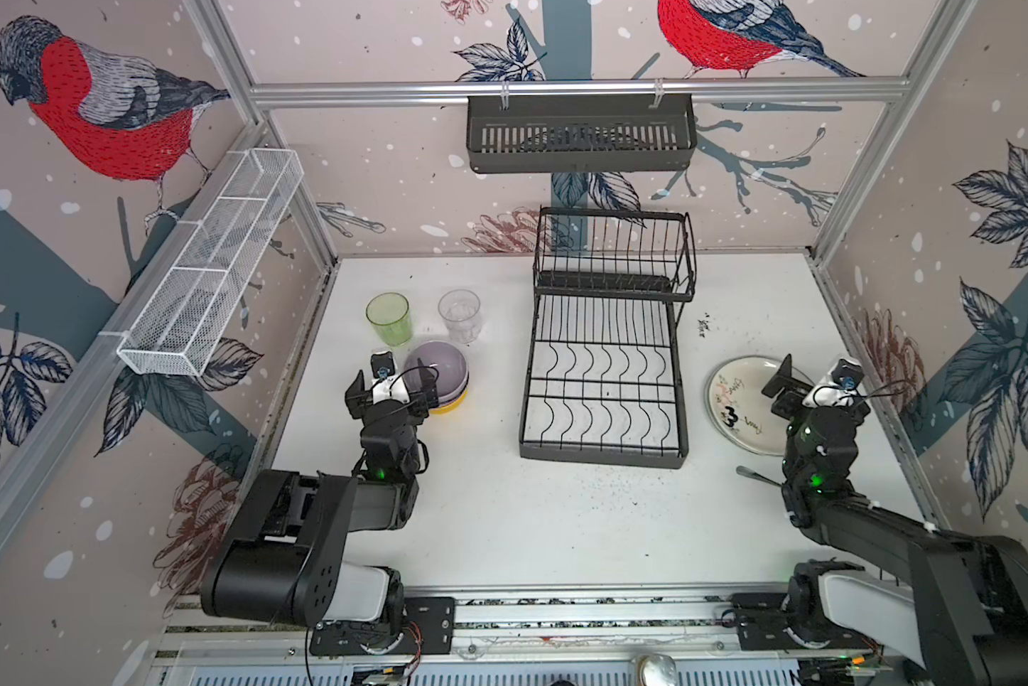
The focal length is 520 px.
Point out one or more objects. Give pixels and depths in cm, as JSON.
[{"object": "green glass cup", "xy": [388, 313], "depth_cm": 101.9}, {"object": "clear glass cup", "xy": [460, 311], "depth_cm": 109.1}]
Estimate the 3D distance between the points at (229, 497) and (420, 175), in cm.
70.4
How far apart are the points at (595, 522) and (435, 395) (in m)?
0.335
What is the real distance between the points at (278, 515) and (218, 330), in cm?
33.2
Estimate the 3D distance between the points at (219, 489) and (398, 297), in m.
0.446
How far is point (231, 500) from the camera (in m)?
0.912
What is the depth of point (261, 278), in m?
1.019
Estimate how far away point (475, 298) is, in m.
1.037
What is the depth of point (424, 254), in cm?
127.8
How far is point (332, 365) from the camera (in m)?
1.048
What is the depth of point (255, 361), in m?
0.994
